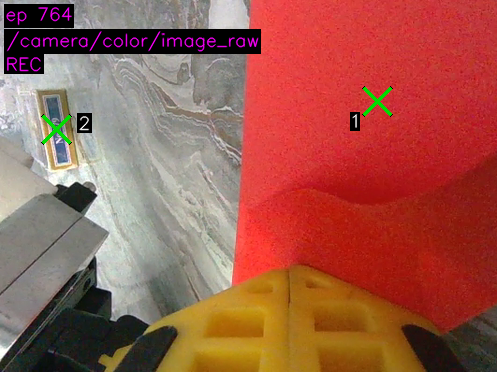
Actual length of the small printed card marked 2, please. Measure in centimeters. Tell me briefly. Best guess, 5.9 centimetres.
